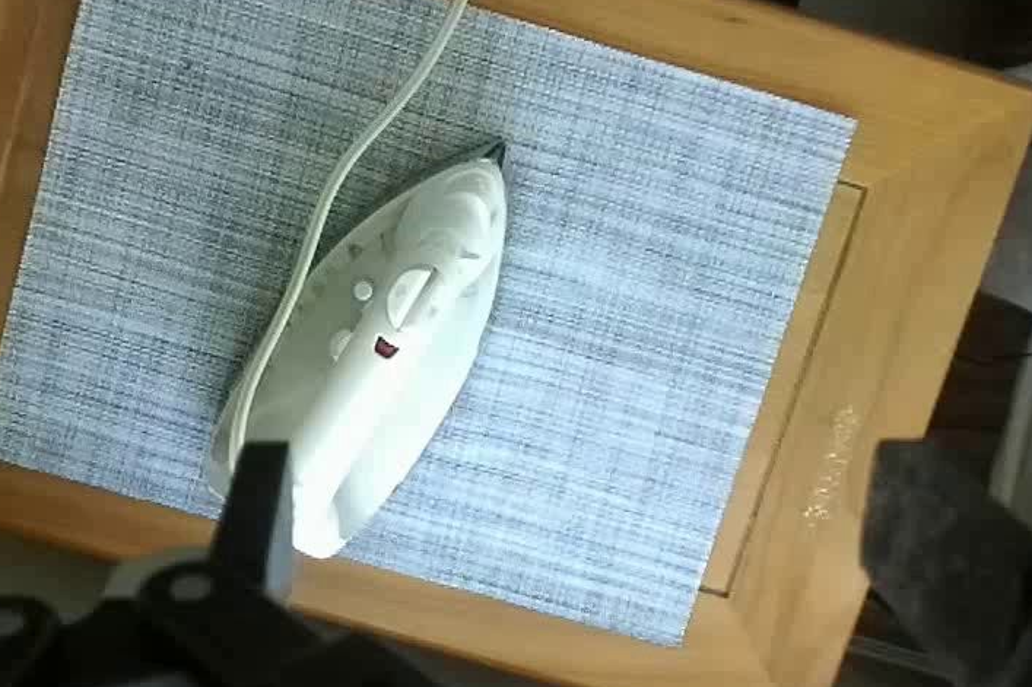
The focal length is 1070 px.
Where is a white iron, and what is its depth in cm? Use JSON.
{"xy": [377, 349], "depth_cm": 51.5}
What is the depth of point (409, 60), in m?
0.616
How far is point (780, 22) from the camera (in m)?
0.610
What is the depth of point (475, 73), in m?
0.617
